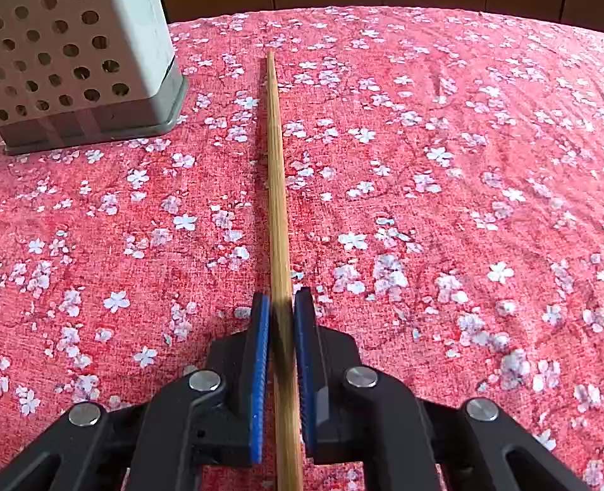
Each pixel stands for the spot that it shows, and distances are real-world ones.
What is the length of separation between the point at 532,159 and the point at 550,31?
0.660 feet

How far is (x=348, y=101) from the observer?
200 millimetres

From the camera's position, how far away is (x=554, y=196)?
15.4cm

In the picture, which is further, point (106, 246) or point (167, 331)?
point (106, 246)

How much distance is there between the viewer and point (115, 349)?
127 millimetres

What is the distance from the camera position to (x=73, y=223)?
162mm

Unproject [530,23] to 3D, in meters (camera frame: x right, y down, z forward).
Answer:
(0.209, -0.190, 0.264)

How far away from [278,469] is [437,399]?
53 millimetres

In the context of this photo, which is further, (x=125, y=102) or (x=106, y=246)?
(x=125, y=102)

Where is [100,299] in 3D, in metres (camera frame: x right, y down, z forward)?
(-0.079, 0.023, 0.139)

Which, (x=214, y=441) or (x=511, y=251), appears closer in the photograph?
(x=214, y=441)

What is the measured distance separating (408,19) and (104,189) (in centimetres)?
25.0

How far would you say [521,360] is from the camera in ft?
0.374

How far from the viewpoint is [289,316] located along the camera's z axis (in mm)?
128

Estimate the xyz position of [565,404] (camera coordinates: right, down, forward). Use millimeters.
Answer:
(90, 56, 103)

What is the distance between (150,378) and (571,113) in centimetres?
26.1

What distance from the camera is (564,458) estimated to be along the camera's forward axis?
0.092 metres

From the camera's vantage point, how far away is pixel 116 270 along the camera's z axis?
14.6cm

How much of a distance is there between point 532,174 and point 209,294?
0.509 ft

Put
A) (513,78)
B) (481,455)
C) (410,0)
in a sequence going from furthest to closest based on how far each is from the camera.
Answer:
(410,0)
(513,78)
(481,455)

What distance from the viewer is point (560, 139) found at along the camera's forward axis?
177 millimetres

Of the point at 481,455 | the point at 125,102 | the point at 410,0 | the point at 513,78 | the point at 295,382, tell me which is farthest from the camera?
the point at 410,0

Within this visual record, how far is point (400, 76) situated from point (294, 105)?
0.070 metres
